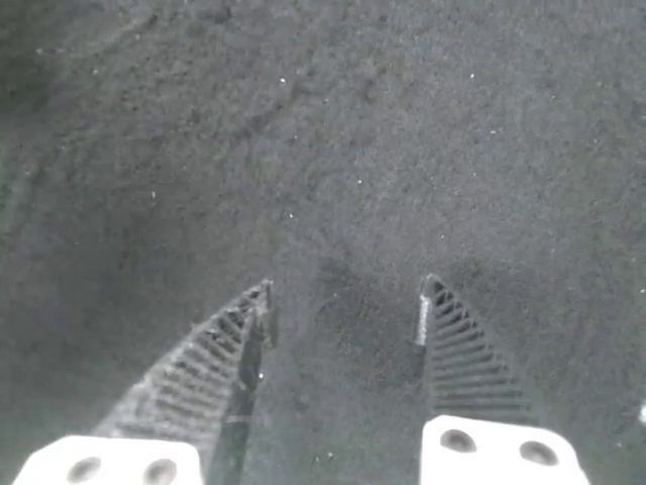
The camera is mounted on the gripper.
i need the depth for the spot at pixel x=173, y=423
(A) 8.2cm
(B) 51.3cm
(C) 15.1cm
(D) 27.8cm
A
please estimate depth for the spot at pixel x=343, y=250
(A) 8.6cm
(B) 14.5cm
B
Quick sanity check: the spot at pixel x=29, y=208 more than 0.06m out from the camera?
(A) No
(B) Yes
B
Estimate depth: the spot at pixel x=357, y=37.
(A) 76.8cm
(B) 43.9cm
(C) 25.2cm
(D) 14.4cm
D
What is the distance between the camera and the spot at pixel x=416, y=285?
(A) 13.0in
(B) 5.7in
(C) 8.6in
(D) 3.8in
B
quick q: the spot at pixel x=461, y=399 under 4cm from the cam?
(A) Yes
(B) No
B
